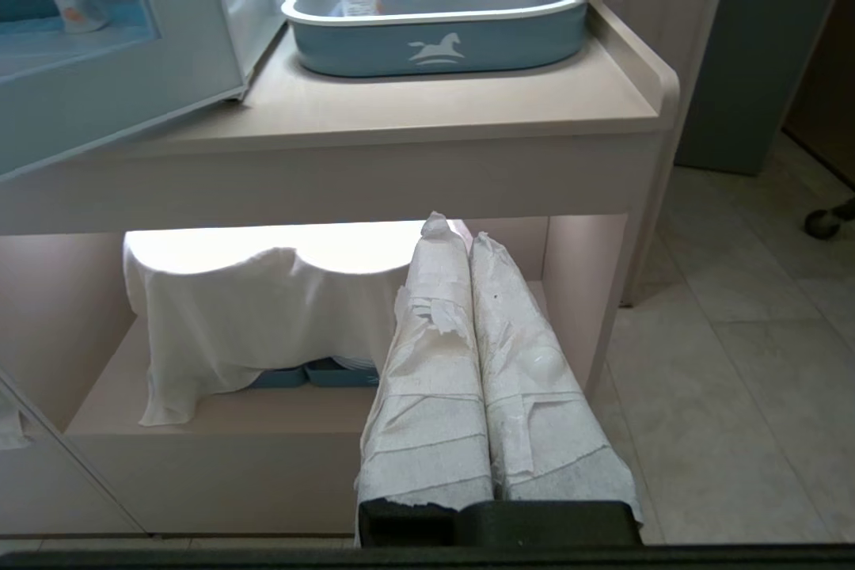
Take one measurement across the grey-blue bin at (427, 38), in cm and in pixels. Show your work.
Real span: about 31.4 cm
Edge pixels: (295, 38), (584, 38)
Span in pixels = 584 - 295 = 289 px
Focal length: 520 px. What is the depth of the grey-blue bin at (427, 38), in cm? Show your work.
Depth = focal length * real span / span in pixels = 520 * 31.4 / 289 = 56.5 cm
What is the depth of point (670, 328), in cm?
141.3
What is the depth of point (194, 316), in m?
0.76
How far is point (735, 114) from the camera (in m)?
1.83
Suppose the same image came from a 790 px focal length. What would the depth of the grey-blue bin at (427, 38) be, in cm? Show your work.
Depth = focal length * real span / span in pixels = 790 * 31.4 / 289 = 85.8 cm
